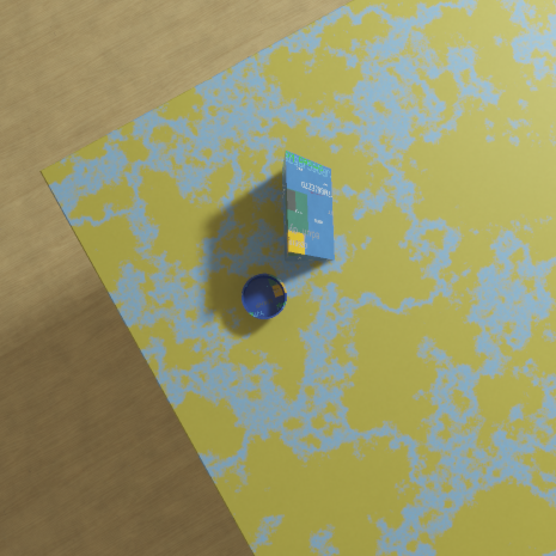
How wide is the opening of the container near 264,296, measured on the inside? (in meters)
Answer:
0.05 m
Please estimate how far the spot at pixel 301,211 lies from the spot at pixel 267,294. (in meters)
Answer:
0.12 m
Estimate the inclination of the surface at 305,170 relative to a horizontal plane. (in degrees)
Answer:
54°
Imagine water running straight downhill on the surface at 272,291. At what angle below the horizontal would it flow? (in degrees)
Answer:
1°
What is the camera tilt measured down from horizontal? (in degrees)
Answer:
84°
